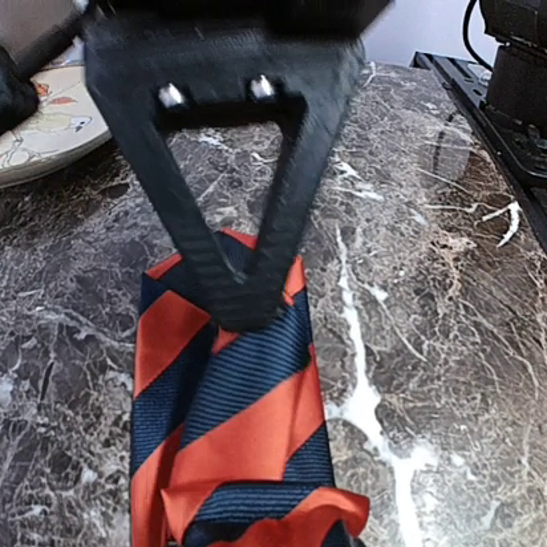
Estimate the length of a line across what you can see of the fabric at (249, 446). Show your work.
Real span ≈ 6.2 cm
Edges: (132, 446), (328, 446)
Span in the image = 328 − 132 = 196 px
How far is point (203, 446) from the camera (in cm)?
12.5
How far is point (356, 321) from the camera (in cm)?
17.8
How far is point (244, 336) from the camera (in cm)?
14.5
